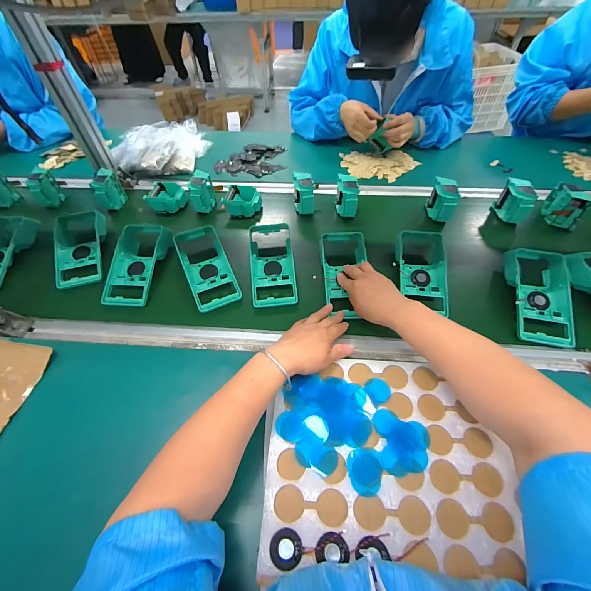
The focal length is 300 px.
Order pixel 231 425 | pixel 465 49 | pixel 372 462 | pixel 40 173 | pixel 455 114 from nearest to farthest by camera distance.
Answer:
pixel 231 425 → pixel 372 462 → pixel 40 173 → pixel 465 49 → pixel 455 114

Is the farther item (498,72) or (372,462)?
(498,72)

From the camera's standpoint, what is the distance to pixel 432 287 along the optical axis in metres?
0.551

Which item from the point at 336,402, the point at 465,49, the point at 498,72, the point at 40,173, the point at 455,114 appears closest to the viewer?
the point at 336,402

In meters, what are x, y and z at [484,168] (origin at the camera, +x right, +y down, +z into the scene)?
(0.538, -0.362, 0.862)

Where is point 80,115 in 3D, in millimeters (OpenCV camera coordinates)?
(-478, -400, 672)

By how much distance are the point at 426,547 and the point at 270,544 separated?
163 mm

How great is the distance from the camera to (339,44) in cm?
80.6

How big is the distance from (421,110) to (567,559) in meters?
0.988

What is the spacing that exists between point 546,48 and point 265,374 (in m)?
1.205

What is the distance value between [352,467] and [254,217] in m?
0.551

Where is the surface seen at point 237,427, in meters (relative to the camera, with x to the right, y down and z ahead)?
(-0.063, 0.142, 0.326)

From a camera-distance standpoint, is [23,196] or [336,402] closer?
[336,402]

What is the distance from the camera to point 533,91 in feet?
2.903

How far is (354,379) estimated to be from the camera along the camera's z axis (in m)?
0.425

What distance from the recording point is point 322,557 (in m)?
0.313

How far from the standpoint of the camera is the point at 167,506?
0.273 metres

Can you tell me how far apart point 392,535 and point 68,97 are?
0.947 metres

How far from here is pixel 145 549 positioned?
23.7cm

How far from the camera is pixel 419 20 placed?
0.603 metres

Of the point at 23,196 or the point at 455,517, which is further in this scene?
the point at 23,196

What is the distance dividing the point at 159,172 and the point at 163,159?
0.117 ft

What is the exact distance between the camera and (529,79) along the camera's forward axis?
0.884 metres
